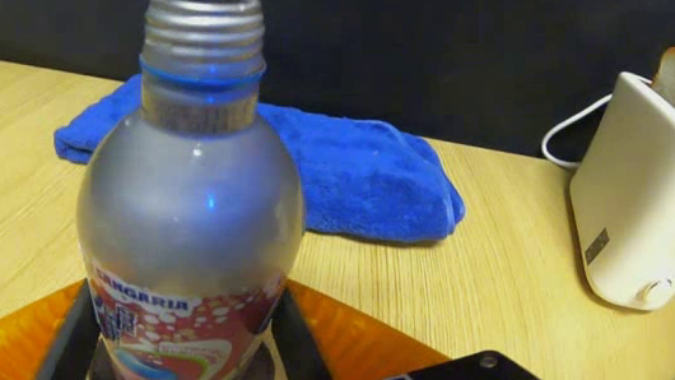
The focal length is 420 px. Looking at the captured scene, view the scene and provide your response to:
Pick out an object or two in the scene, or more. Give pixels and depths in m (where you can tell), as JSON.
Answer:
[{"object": "drink bottle", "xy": [189, 219], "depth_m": 0.080}, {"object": "white toaster", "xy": [650, 207]}]

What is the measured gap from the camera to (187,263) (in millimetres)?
82

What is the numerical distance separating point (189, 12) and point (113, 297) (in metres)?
0.080

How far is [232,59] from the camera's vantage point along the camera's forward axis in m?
0.072

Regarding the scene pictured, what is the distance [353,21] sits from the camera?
1.075 feet

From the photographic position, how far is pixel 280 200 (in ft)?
0.311

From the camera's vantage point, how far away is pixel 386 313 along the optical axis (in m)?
0.245

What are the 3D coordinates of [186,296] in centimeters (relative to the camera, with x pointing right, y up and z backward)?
(-3.2, -2.9, -8.7)

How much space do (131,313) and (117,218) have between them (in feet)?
0.107

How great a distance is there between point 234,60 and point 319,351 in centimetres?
9.1

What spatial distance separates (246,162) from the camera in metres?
0.088

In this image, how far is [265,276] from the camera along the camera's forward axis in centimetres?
9.7

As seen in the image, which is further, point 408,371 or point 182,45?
point 408,371

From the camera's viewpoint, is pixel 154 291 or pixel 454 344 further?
pixel 454 344

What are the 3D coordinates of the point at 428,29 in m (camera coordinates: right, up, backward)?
(0.089, 0.148, -0.329)

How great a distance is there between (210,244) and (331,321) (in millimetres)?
63

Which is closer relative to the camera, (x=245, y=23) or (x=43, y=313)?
(x=245, y=23)

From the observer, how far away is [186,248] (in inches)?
3.17
